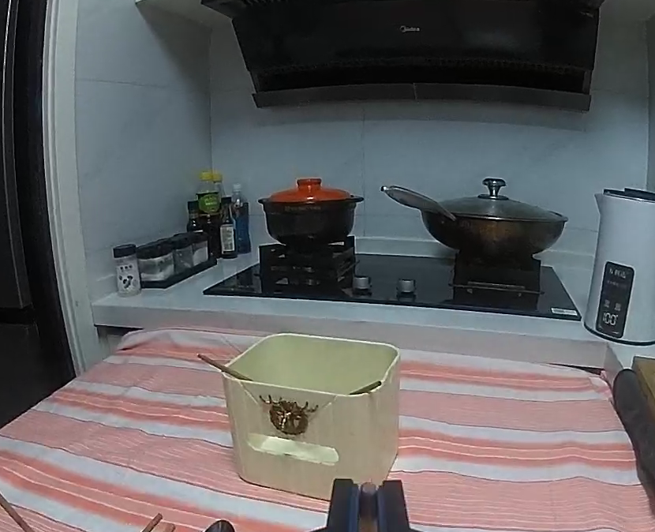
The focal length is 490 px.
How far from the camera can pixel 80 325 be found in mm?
972

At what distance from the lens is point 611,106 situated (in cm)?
110.3

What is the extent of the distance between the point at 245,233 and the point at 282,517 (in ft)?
3.639

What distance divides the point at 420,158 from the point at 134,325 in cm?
84.9

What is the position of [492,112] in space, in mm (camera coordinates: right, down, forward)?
(432, -431, 1218)

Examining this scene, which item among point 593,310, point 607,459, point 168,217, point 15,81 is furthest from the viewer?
point 168,217

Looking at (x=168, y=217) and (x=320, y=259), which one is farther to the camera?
(x=168, y=217)

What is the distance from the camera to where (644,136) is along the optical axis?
42.67 inches

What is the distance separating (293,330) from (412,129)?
28.65 inches

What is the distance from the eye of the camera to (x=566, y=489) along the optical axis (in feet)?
1.362

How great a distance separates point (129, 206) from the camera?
44.44 inches

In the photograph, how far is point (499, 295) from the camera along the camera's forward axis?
0.923 meters

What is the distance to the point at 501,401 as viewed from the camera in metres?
0.619

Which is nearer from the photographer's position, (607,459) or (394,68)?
(607,459)

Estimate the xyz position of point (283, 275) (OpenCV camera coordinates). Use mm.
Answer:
(-98, 21, 1092)

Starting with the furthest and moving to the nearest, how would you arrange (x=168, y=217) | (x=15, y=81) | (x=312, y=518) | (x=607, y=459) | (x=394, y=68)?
1. (x=168, y=217)
2. (x=394, y=68)
3. (x=15, y=81)
4. (x=607, y=459)
5. (x=312, y=518)

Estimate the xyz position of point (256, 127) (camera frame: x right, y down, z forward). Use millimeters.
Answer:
(-216, -427, 1433)

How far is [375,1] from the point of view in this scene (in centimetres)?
104.8

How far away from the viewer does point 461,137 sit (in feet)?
4.136

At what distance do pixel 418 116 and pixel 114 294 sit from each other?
2.962 ft

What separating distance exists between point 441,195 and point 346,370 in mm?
880

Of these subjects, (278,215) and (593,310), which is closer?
(593,310)

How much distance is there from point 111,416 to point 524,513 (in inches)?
21.76
